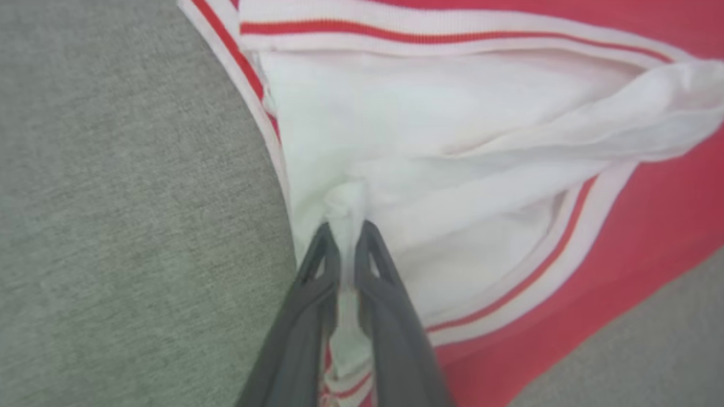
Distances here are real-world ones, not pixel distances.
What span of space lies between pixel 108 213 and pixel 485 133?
0.134 m

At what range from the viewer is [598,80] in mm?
138

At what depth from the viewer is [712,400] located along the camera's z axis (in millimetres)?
149

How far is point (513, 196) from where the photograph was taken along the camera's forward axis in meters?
0.123

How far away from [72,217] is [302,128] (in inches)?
3.20

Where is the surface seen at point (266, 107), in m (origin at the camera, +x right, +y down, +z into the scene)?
(-0.033, -0.034, 0.122)

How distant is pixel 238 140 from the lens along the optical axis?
123 mm

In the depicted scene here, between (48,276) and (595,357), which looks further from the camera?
(595,357)

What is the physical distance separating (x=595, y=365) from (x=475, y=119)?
11.2cm

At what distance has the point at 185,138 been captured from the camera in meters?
0.121

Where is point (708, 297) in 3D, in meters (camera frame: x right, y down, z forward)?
(0.158, 0.043, 0.152)

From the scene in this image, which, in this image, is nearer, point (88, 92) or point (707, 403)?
point (88, 92)

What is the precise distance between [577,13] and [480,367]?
0.146 m

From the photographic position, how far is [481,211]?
0.121m

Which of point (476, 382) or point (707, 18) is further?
point (707, 18)

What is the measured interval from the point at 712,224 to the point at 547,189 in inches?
3.24

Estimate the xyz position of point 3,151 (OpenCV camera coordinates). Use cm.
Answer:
(-12.2, -1.8, 11.3)

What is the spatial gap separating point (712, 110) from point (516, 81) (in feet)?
0.289

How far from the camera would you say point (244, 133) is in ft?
0.407

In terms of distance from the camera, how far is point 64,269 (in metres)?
0.110

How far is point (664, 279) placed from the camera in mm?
143
